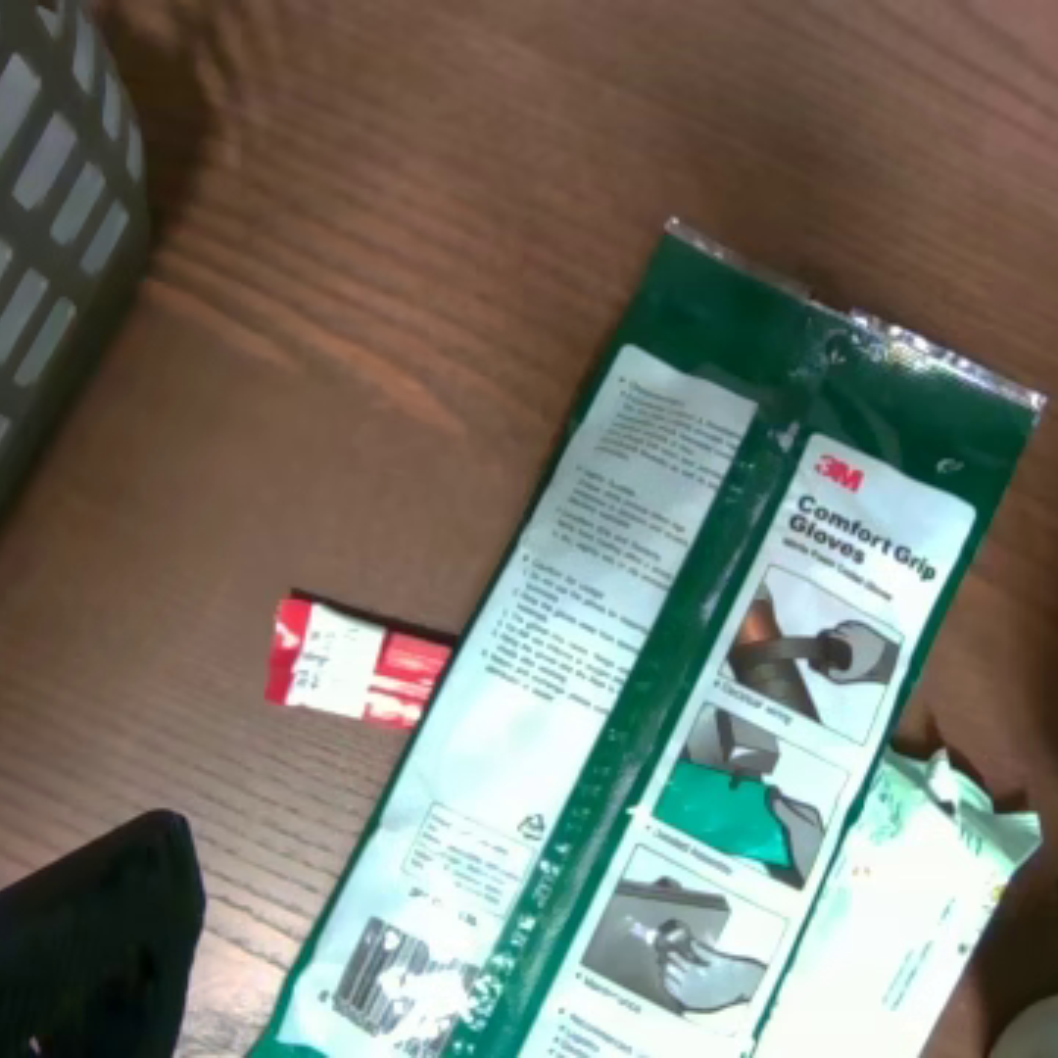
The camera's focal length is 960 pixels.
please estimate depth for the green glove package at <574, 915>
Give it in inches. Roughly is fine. 11in
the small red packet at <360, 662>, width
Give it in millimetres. 32mm
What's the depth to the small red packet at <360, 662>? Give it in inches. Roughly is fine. 12in
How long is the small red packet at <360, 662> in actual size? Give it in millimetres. 54mm
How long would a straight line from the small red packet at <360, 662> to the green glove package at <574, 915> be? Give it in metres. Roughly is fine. 0.10m
